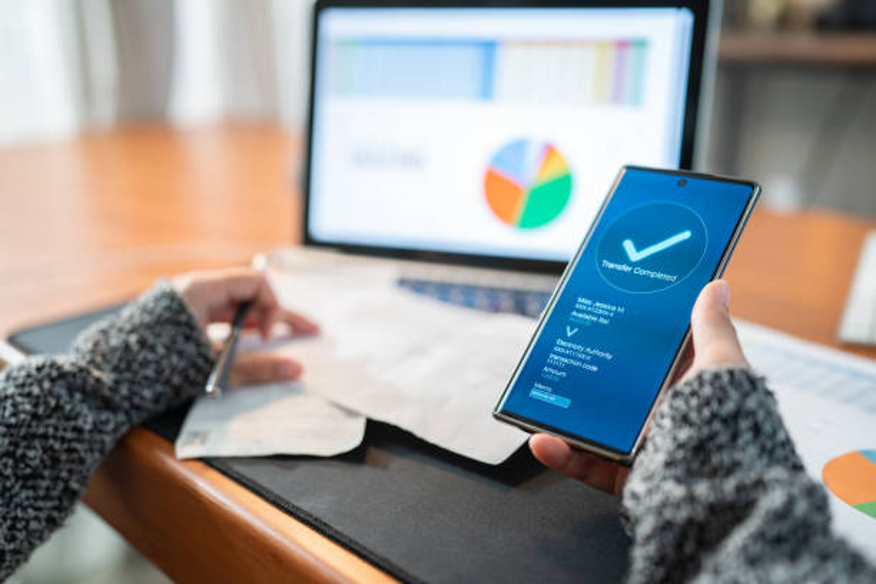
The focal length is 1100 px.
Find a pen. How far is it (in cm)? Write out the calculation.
Pixel: (226, 352)
Opposite edges: (211, 397), (246, 301)
Apparent size = sqrt((246 - 211)^2 + (397 - 301)^2) = 102 px
Physical size: about 6.7 cm
Distance = focal length * physical size / apparent size = 1100 * 6.7 / 102 = 72.3 cm
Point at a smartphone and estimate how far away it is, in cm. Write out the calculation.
Pixel: (627, 309)
Opposite edges: (553, 432), (704, 175)
Apparent size = sqrt((704 - 553)^2 + (432 - 175)^2) = 298 px
Physical size: about 16.8 cm
Distance = focal length * physical size / apparent size = 1100 * 16.8 / 298 = 62.0 cm
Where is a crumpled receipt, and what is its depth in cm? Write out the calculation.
Pixel: (408, 359)
Opposite edges: (271, 282), (526, 434)
Apparent size = sqrt((526 - 271)^2 + (434 - 282)^2) = 297 px
Physical size: about 20.9 cm
Distance = focal length * physical size / apparent size = 1100 * 20.9 / 297 = 77.4 cm
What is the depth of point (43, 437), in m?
0.646
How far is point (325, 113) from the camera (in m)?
0.921
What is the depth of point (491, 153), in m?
0.879
